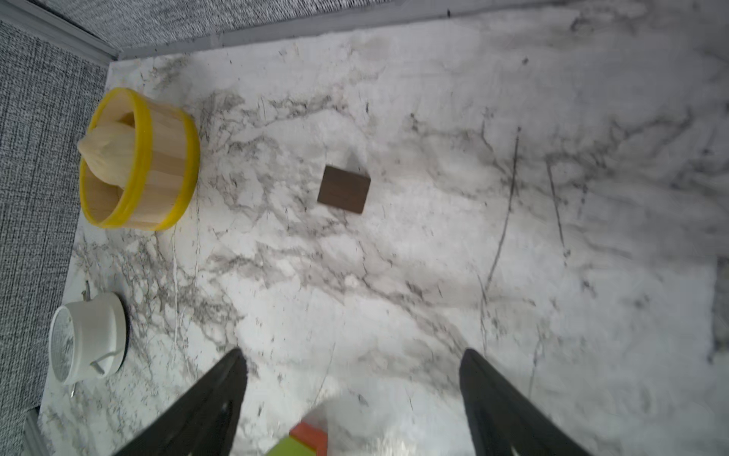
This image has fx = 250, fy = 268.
Operator: Sweeping the yellow cylinder at column 150, row 203 away from the dark brown block at column 345, row 187 means moving it which way in the image, left or right?
Robot: Left.
Operator: After a horizontal mirror of the image, is the yellow cylinder at column 150, row 203 found to the right or left of the dark brown block at column 345, row 187?
Robot: Right.
